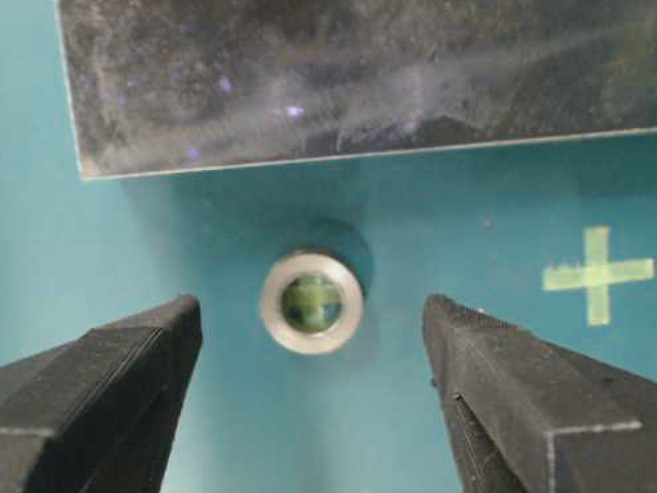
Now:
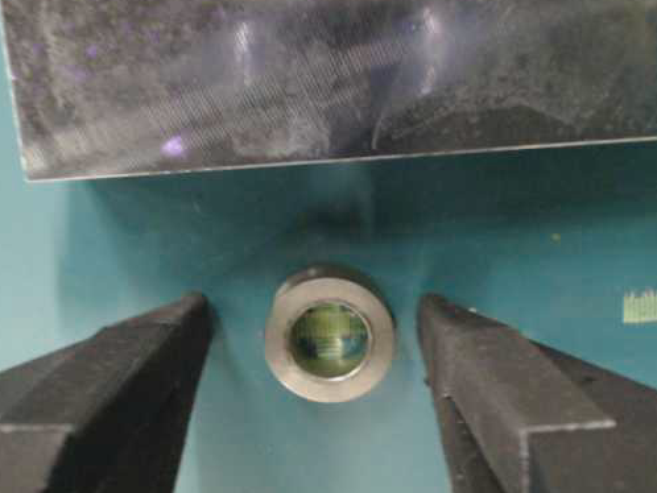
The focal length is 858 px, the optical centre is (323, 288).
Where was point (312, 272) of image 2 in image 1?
[297, 251]
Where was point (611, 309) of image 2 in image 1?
[534, 279]
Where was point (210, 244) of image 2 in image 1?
[218, 231]
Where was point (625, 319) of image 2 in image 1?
[546, 287]
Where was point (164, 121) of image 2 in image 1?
[183, 133]
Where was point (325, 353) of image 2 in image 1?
[308, 313]
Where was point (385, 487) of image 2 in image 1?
[360, 426]
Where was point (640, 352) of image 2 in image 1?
[559, 313]
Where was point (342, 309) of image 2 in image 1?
[320, 278]
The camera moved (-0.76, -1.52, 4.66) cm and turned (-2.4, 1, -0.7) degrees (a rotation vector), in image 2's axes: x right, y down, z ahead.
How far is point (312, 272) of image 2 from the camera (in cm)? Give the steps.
Match in image 1: (297, 251)
Lens distortion: small
With the camera's turn undone = (297, 251) rotated by (2.4, -1, 0.7) degrees = (283, 214)
Shift in y = 214 − 272 = -58 px
Pixels from centre = 214 − 288 = -74 px
Depth = (focal length × move down − pixels from centre × move ahead) / shift = (858 × (-1.52) − (-74) × 4.66) / (-58) = (-1304.16 − (-344.84)) / (-58) = -959.32 / (-58) = 16.5 cm
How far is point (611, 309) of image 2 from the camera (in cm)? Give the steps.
Match in image 1: (534, 279)
Lens distortion: small
With the camera's turn undone = (534, 279) rotated by (2.4, -1, 0.7) degrees = (519, 246)
Shift in x = 519 − 611 = -92 px
Pixels from centre = 519 − 323 = 196 px
Depth = (focal length × move right − pixels from centre × move ahead) / shift = (858 × (-0.76) − 196 × 4.66) / (-92) = (-652.08 − 913.36) / (-92) = -1565.44 / (-92) = 17.0 cm
